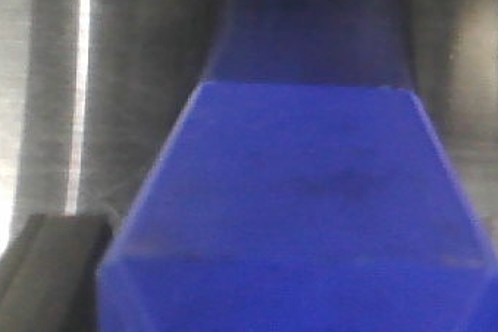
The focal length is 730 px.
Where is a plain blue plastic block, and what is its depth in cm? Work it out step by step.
Location: (304, 284)
Endpoints: (105, 260), (497, 260)
Span in the image = 497 - 105 = 392 px
Physical span ≈ 4.2 cm
Distance = focal length × physical span / span in the image = 730 × 4.2 / 392 = 7.8 cm
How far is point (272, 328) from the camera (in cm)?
7.5
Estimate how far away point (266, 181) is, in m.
0.099
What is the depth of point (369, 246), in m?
0.083
